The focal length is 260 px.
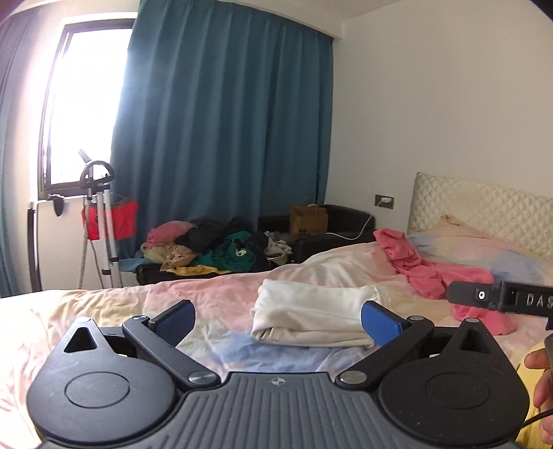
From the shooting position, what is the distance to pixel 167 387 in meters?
0.052

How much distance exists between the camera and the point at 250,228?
70.00 inches

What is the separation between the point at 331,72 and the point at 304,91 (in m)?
0.399

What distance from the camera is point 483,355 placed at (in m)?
0.055

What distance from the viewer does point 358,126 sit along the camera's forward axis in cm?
188.4

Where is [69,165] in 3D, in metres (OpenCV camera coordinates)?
(-1.609, -0.559, 1.419)

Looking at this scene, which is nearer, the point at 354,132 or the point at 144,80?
the point at 144,80

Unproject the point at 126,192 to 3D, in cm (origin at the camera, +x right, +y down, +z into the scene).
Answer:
(-109.4, -32.6, 158.3)

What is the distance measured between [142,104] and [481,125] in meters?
2.224

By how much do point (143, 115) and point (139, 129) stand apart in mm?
107

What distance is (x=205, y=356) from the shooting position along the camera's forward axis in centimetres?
52.6

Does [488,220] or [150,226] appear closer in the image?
[488,220]

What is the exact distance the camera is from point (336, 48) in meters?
1.953

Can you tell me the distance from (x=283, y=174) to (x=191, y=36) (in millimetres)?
1427

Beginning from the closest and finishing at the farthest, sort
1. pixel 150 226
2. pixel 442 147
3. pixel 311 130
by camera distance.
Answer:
pixel 442 147, pixel 150 226, pixel 311 130

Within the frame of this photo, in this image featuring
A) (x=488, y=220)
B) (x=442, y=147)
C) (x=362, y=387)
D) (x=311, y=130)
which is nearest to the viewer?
(x=362, y=387)

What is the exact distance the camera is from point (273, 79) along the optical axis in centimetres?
188.5

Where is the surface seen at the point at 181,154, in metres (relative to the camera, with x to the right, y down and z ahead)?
(-0.709, -0.607, 1.698)

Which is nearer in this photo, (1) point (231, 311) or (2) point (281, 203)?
(1) point (231, 311)

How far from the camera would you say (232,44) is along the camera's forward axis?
1.625 m

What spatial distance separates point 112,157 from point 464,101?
2364 mm

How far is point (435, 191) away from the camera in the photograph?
1.371 m

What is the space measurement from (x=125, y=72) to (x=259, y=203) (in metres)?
1.518
